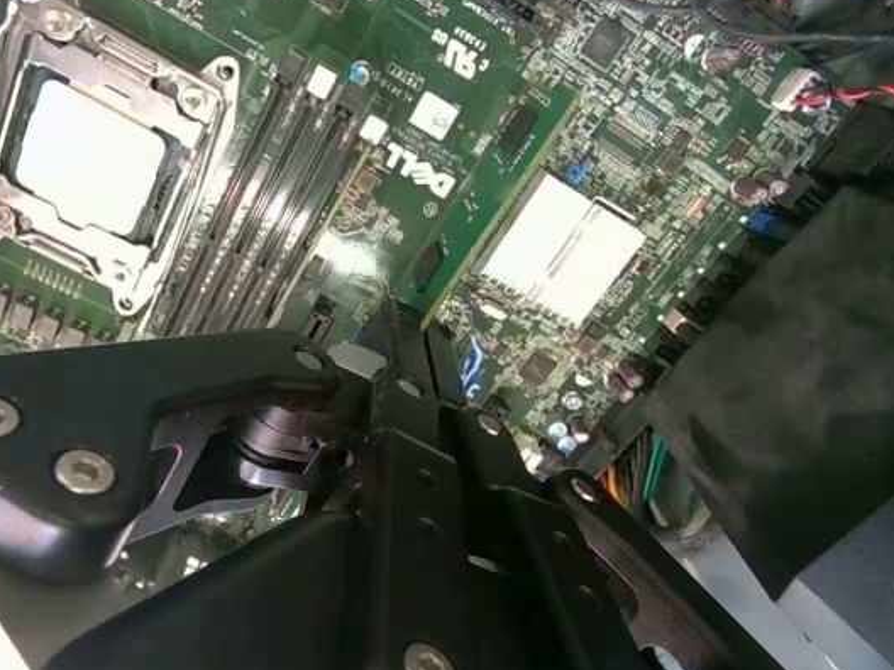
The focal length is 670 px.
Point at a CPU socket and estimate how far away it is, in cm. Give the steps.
Position in the image: (104, 137)
Opposite edges: (52, 259), (129, 39)
Size in pixels = √((129 - 52)² + (259 - 39)²) = 233 px
Physical size ≈ 8.2 cm
Depth = focal length · physical size / size in pixels = 670 · 8.2 / 233 = 23.6 cm
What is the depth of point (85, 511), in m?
0.070
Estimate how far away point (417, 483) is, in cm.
9.5
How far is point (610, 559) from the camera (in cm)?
11.3
